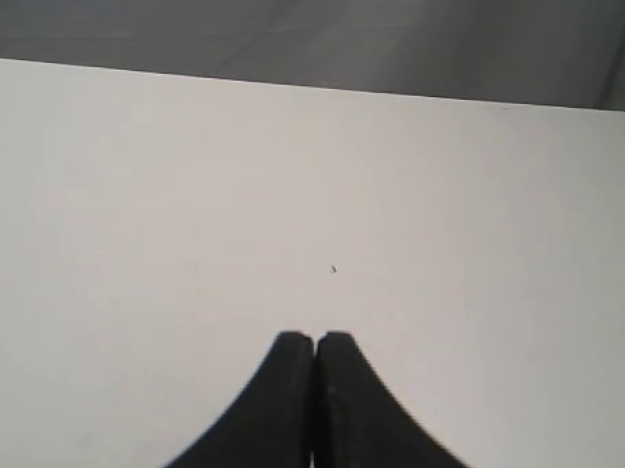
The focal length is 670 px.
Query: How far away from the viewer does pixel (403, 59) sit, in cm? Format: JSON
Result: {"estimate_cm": 118.0}
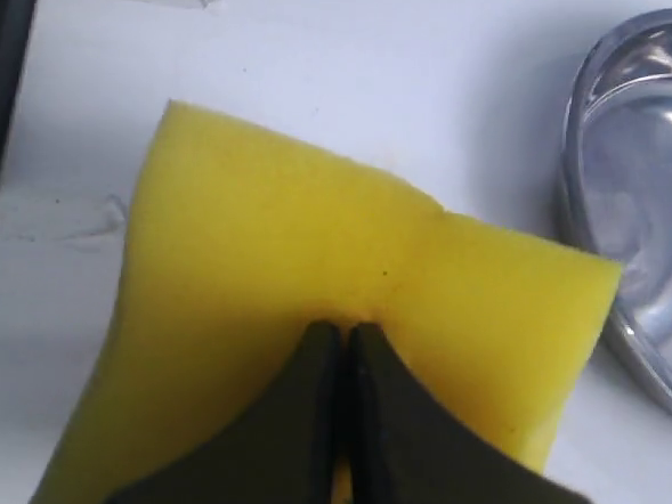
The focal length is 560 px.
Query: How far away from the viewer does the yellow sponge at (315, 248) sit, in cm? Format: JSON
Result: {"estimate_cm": 12.6}
